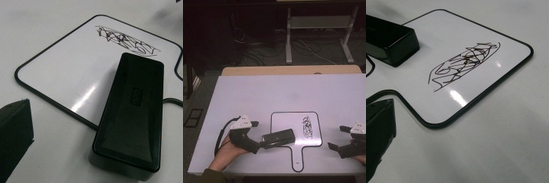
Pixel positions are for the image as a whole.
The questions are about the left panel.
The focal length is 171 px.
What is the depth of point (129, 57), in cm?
18.7
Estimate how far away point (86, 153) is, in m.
0.144
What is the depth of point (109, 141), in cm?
12.2
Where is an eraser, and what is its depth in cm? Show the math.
Pixel: (132, 114)
Edges: (107, 102), (161, 118)
Apparent size = sqrt((161 - 107)^2 + (118 - 102)^2) = 56 px
Real size: about 4.7 cm
Depth = focal length * real size / apparent size = 171 * 4.7 / 56 = 14.4 cm
